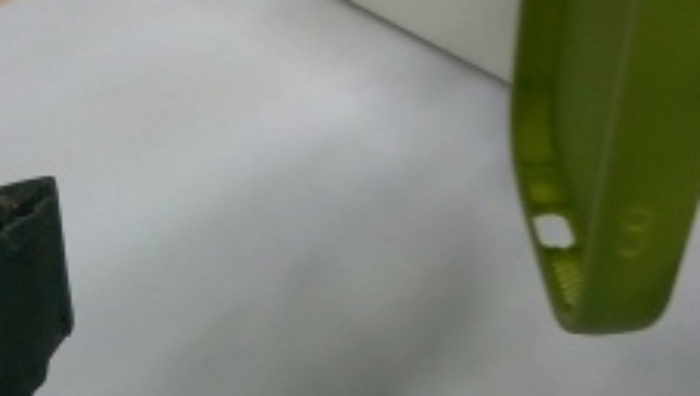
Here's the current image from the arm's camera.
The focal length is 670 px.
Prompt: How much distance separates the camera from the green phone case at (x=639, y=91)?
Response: Maybe 8.8 centimetres.

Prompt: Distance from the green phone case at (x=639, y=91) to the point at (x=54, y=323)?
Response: Straight line: 8.1 centimetres.

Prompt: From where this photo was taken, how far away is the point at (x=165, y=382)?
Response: The camera is 21.9 centimetres from the point at (x=165, y=382).

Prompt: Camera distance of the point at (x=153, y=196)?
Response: That's 27.6 centimetres.

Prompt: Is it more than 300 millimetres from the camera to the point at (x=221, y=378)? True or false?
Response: False

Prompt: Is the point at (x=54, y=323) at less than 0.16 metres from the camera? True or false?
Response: True

